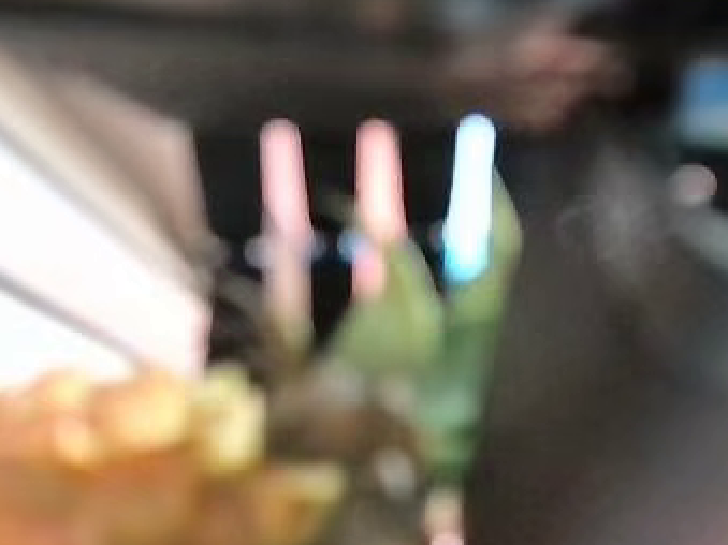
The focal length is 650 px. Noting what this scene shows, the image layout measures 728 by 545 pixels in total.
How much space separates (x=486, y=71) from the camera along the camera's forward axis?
6.7cm

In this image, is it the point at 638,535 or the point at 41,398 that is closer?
the point at 638,535

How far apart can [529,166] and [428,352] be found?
45 mm

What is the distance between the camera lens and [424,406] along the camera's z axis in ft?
0.404

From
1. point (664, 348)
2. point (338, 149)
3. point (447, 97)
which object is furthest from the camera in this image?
point (338, 149)

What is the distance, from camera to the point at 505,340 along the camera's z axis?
7.2 centimetres

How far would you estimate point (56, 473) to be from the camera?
0.087 m

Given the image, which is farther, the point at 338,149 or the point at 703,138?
the point at 338,149

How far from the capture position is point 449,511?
0.094m

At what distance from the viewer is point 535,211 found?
0.224 feet

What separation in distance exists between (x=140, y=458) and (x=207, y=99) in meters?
0.053

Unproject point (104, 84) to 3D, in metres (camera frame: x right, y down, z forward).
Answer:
(-0.026, -0.018, 0.067)

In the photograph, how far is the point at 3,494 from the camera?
83 mm

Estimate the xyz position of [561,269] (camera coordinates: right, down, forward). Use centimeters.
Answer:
(1.9, 0.0, 6.1)

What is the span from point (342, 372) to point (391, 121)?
0.217 ft

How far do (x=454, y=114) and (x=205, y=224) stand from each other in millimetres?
63

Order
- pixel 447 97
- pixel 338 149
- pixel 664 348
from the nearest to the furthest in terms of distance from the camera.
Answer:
pixel 664 348
pixel 447 97
pixel 338 149

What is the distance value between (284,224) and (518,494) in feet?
0.266

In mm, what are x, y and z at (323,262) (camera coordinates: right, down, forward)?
(-9, -2, 140)

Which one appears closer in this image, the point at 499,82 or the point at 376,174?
the point at 499,82

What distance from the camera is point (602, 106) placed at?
6.4 centimetres

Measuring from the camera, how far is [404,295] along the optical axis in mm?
137

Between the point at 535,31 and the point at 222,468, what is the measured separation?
0.075 m
